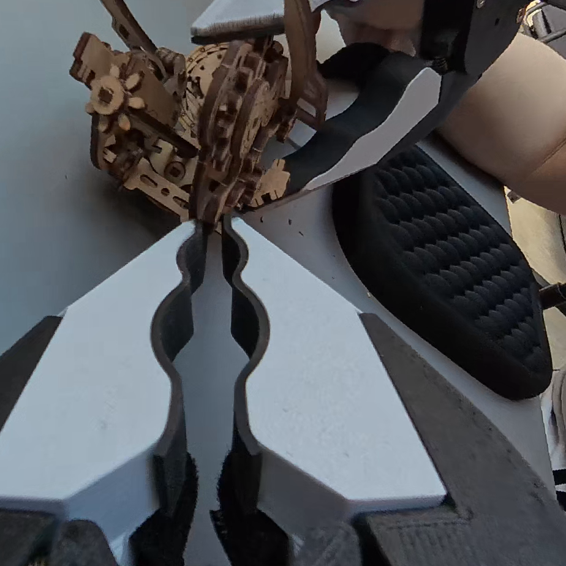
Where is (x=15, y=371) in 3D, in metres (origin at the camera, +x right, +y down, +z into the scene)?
(-0.046, 0.015, 0.078)

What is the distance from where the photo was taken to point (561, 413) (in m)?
0.40

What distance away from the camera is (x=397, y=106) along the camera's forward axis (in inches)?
7.52

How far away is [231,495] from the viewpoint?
15.8cm

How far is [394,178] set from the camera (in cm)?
27.9

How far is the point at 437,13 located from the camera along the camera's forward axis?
19.6 centimetres

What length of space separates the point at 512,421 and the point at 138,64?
0.28 meters

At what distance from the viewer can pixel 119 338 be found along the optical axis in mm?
87

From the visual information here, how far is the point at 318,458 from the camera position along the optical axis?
0.07m

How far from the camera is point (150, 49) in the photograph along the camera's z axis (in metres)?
0.13

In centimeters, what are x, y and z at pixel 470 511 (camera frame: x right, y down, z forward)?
(2.3, 2.9, 6.8)

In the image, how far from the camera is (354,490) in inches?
2.67

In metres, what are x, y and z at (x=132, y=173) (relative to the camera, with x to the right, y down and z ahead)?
(-0.044, -0.032, 0.136)
